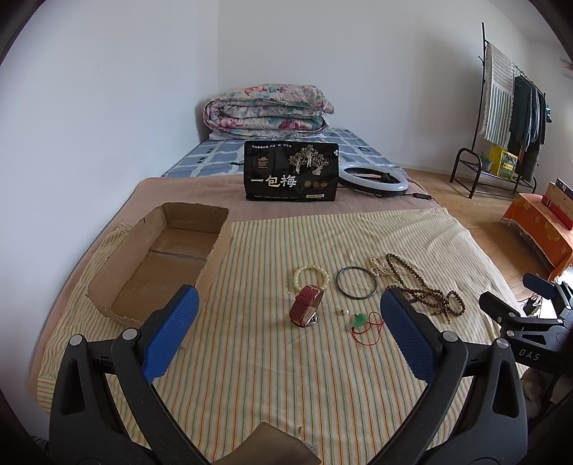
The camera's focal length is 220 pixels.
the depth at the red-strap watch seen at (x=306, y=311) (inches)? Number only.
10
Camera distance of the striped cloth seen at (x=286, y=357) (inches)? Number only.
9
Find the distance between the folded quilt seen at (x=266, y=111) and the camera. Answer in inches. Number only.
44
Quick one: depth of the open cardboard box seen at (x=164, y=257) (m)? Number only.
0.36
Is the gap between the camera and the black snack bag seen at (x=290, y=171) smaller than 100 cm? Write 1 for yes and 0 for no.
1
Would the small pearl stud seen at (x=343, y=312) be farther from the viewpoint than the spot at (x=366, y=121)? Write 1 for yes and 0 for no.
0
